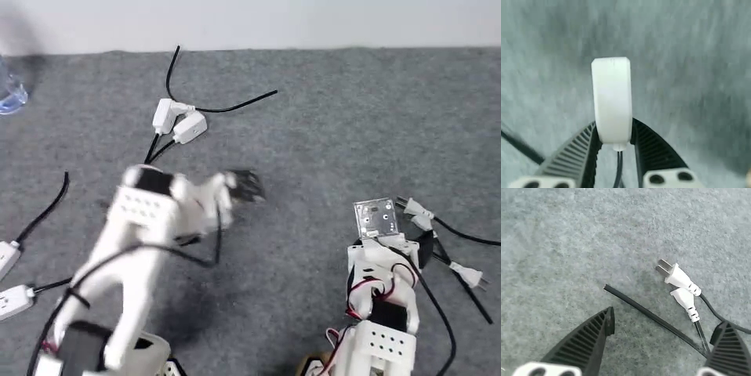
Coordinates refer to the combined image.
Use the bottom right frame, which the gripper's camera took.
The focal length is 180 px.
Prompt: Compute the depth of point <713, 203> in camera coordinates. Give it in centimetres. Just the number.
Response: 24.8

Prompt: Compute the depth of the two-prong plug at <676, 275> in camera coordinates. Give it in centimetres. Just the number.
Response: 16.3

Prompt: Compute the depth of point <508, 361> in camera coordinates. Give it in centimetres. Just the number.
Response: 12.2

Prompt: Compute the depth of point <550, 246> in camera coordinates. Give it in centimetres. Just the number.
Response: 15.8

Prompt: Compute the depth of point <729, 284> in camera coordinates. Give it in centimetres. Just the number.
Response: 20.9

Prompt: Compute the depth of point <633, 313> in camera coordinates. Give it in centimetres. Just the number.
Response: 16.1

